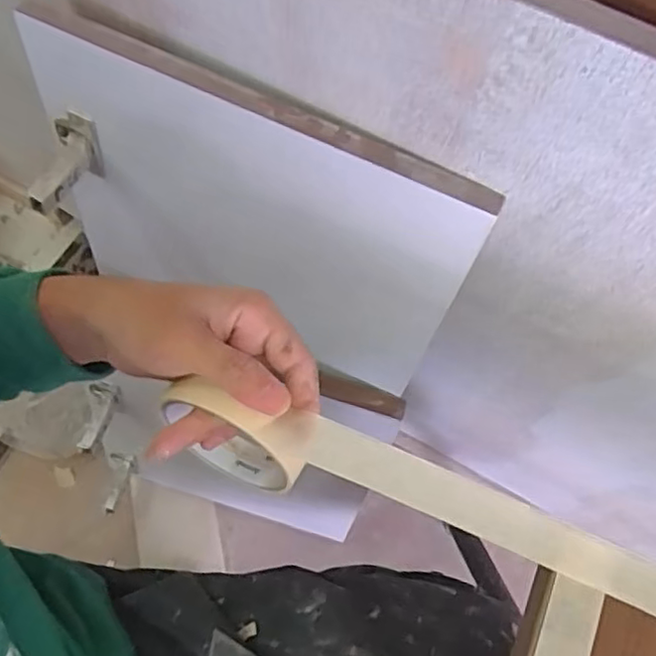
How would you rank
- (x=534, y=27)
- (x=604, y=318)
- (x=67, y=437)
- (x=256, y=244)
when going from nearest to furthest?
(x=534, y=27)
(x=604, y=318)
(x=256, y=244)
(x=67, y=437)

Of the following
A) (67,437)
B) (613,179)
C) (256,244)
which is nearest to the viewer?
(613,179)

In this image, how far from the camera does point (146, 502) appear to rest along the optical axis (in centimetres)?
85.7

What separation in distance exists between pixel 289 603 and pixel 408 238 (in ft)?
1.062

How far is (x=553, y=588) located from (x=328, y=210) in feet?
0.862

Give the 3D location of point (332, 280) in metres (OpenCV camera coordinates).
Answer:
(0.004, -0.036, 0.483)

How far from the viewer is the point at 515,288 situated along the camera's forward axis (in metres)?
0.459

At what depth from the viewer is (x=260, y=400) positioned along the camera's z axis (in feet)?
1.040

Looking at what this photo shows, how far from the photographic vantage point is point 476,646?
1.773ft

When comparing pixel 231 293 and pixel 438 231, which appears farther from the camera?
pixel 438 231

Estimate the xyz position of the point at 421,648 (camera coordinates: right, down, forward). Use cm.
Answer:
(7.8, 26.6, 52.7)

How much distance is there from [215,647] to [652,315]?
409 mm

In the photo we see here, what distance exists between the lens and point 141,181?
0.482 m

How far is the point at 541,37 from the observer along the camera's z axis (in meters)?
0.287

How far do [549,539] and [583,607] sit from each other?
0.109 ft

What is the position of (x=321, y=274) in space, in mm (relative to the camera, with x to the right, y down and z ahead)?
(-5, -41, 483)

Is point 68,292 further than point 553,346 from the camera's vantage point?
No

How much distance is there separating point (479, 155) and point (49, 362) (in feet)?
0.930

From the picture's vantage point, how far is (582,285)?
0.420 m

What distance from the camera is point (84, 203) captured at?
0.539m

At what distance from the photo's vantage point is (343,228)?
43.7 cm

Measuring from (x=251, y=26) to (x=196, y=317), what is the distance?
6.69 inches
